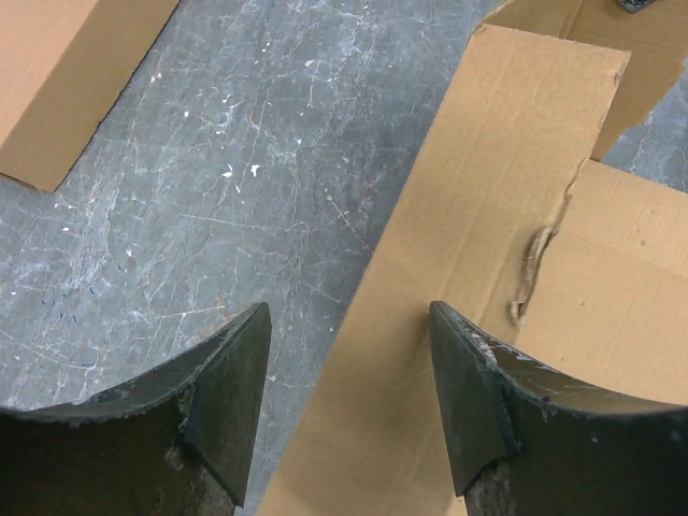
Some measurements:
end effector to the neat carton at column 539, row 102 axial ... 64 mm.
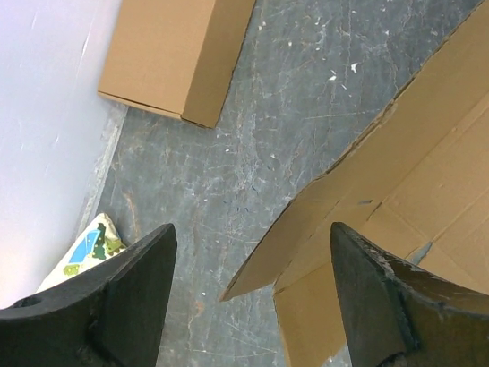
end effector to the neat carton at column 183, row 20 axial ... 354 mm.
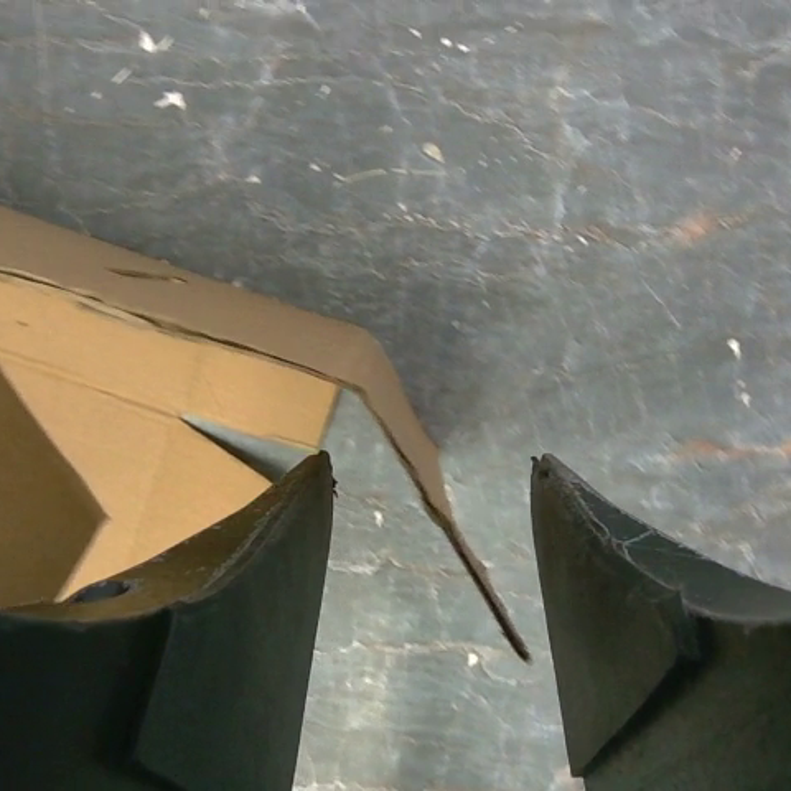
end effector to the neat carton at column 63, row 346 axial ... 106 mm.
